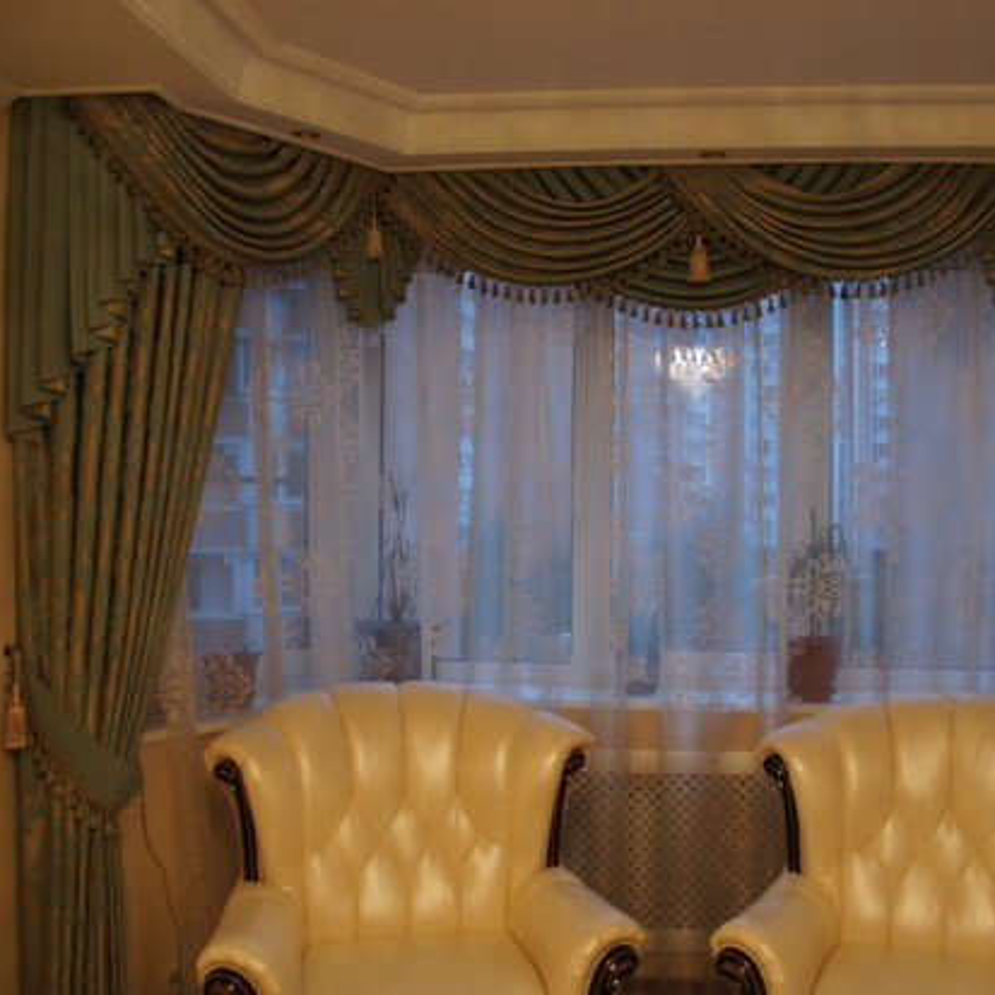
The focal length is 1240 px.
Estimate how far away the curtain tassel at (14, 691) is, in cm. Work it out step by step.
Endpoints: (14, 645), (14, 753)
True span ≈ 26.4 cm
Apparent span = 753 − 645 = 108 px
Distance = focal length × true span ÷ apparent span = 1240 × 26.4 ÷ 108 = 303.1 cm
